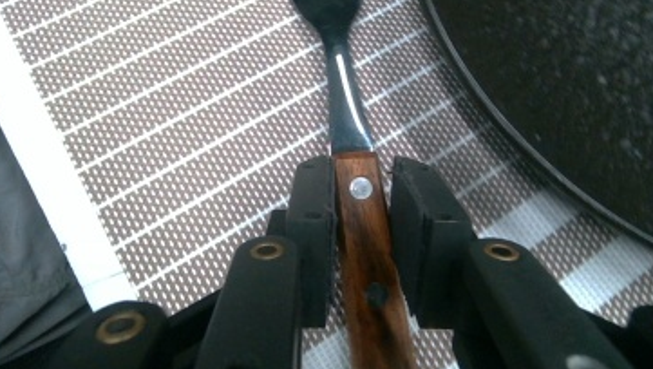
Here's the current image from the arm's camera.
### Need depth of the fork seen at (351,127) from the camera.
Relative to the camera, the fork seen at (351,127) sits at a depth of 9.9 cm.

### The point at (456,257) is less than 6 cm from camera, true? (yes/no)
no

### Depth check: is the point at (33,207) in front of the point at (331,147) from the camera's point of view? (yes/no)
no

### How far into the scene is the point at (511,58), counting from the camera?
From the look of it, the point at (511,58) is 10.6 cm from the camera.

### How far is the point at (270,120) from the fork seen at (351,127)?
The distance separating the point at (270,120) and the fork seen at (351,127) is roughly 2.9 cm.

